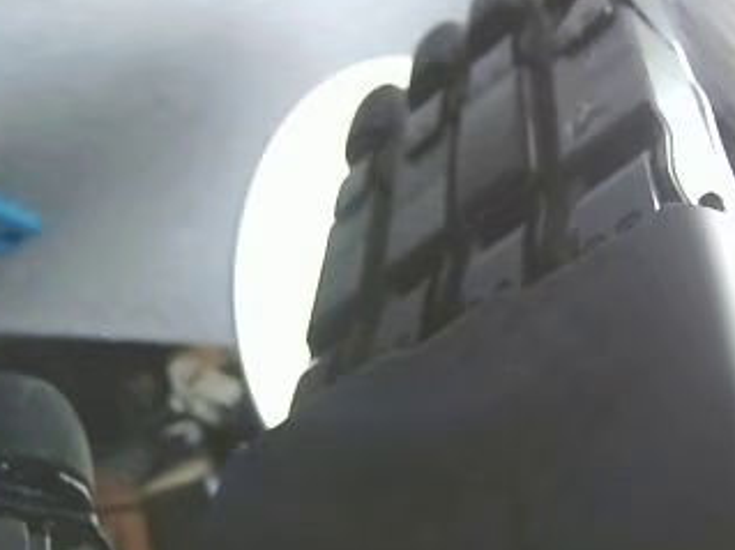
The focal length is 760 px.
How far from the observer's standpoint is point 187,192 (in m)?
0.423

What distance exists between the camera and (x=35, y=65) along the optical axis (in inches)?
11.50

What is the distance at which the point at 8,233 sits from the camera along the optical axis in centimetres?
35.9

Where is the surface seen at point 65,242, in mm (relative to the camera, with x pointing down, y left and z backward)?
(-17, 157, -400)

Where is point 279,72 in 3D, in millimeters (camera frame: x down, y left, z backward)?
(-101, 44, -373)

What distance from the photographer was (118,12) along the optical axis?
0.289m

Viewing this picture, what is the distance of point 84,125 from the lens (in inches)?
13.16

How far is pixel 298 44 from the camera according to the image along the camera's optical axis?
1.187 feet

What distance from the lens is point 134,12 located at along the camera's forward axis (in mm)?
294

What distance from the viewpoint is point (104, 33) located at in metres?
0.295

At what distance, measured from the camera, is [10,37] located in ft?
0.901

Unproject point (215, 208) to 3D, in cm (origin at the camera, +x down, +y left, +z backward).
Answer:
(-4.0, 9.0, -45.1)
